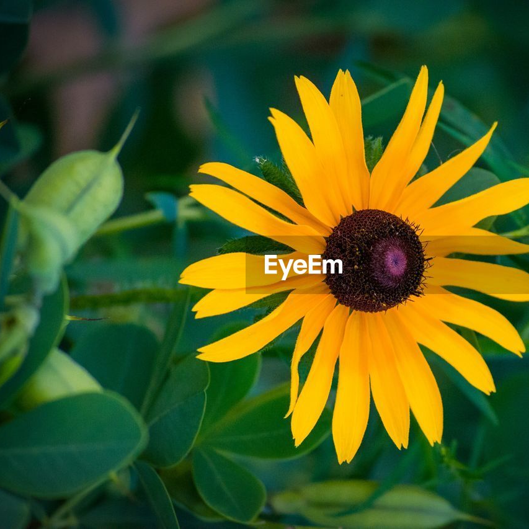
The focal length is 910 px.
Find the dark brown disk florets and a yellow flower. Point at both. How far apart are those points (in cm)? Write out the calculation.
Dark brown disk florets: at (375, 260), depth ≈ 17.7 cm
Yellow flower: at (371, 263), depth ≈ 17.8 cm
Difference across the image ≈ 0.1 cm
Depth difference = 17.8 - 17.7 = 0.1 cm
Total distance = √(difference across the image² + depth difference²) = √(0.1² + 0.1²) = 0.1 cm
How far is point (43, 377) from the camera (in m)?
0.162
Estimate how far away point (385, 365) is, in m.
0.177
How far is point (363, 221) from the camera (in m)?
0.177
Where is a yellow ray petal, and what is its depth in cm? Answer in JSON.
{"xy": [351, 391], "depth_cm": 17.4}
